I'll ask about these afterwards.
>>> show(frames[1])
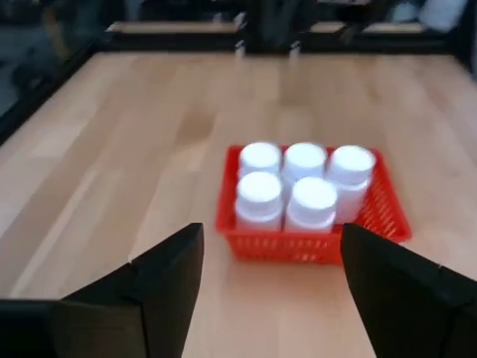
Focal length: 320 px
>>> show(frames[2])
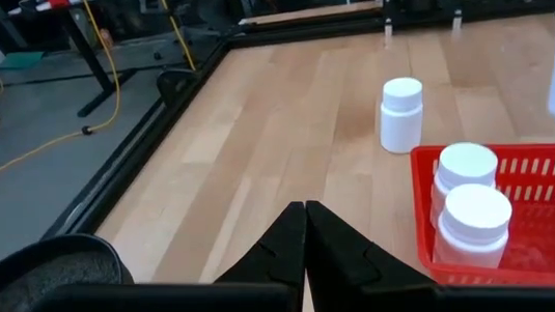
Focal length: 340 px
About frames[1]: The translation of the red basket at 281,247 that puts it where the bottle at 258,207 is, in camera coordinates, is 2 cm left, 3 cm up and 1 cm back.
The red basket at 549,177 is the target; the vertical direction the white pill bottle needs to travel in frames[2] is down.
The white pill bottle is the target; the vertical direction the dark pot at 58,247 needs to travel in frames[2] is up.
